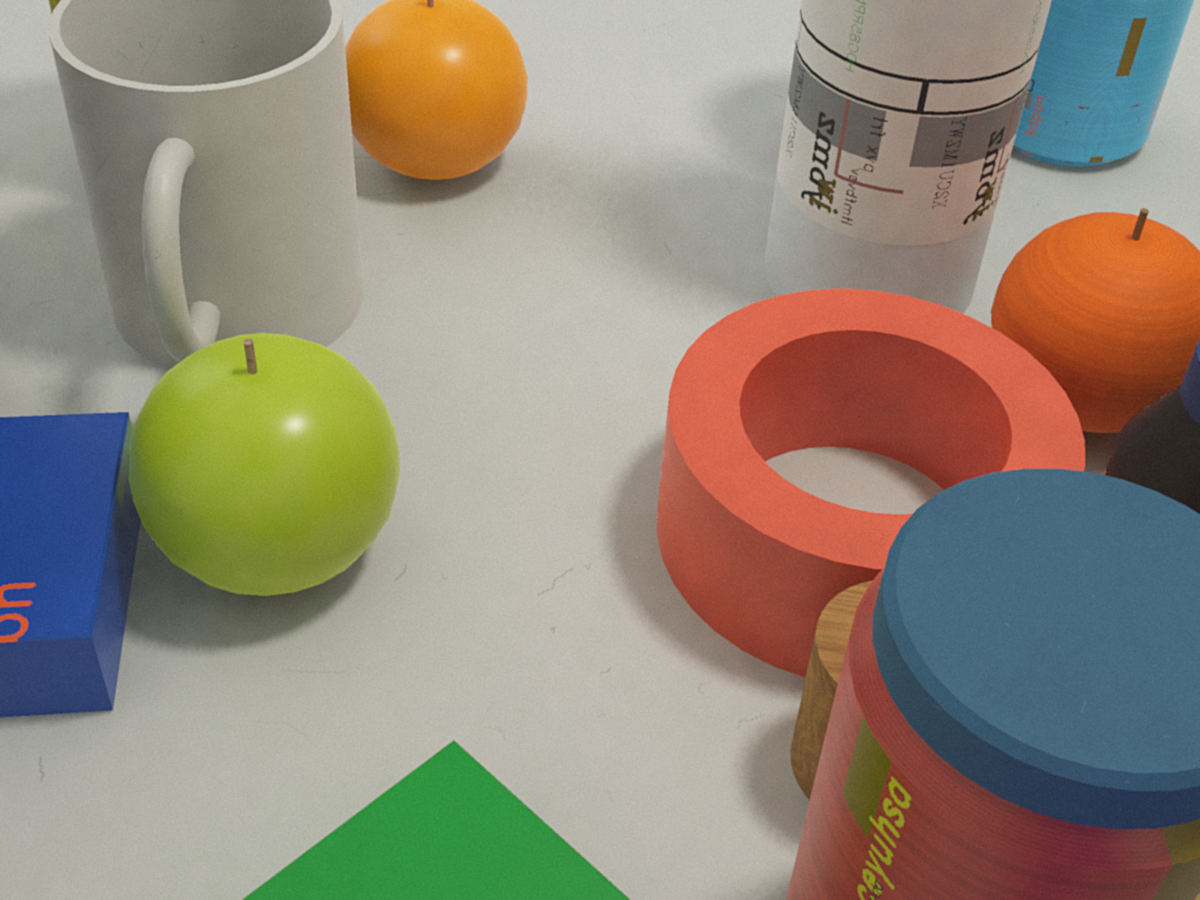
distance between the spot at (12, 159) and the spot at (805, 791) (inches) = 15.4
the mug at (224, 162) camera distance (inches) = 17.7
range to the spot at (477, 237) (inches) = 22.2
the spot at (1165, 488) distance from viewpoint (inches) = 14.4
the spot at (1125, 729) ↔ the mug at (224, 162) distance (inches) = 12.1
